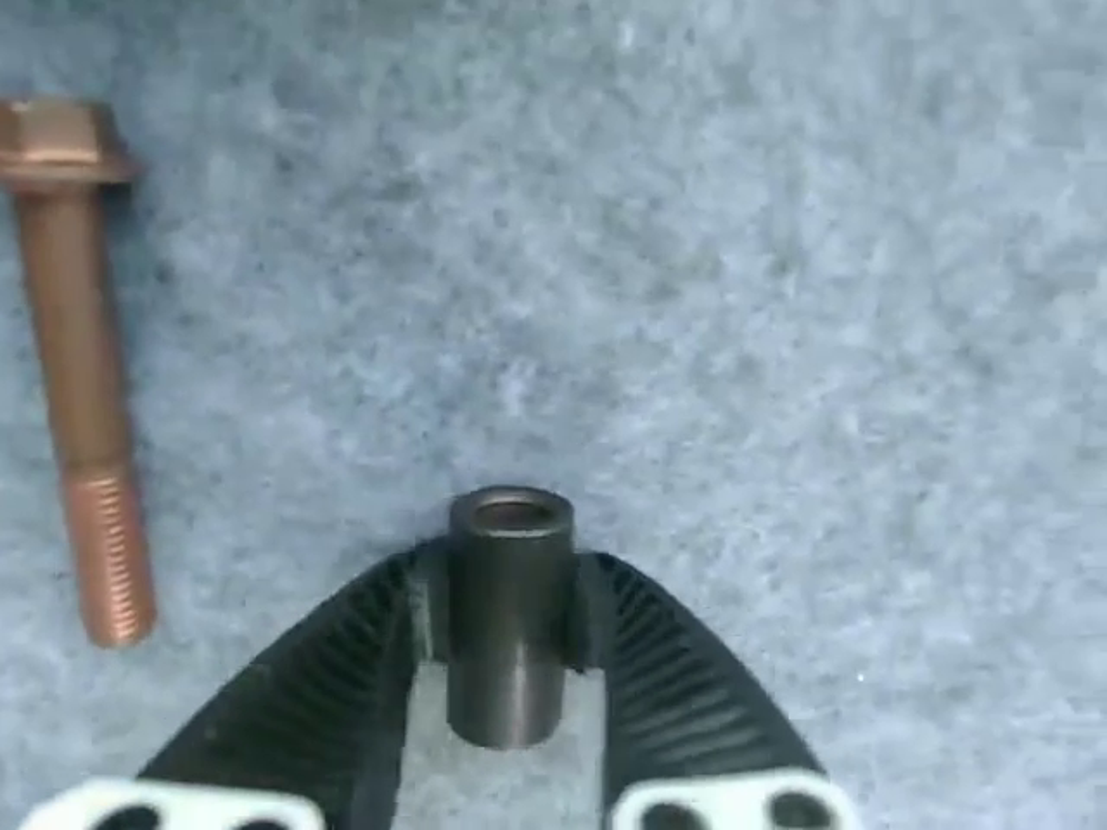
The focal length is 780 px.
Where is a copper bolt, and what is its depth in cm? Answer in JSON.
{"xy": [70, 346], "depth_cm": 10.1}
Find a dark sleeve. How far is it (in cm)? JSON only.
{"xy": [511, 649], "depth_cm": 10.7}
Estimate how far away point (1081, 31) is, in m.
0.10
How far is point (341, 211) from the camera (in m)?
0.10
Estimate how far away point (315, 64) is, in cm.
10.0
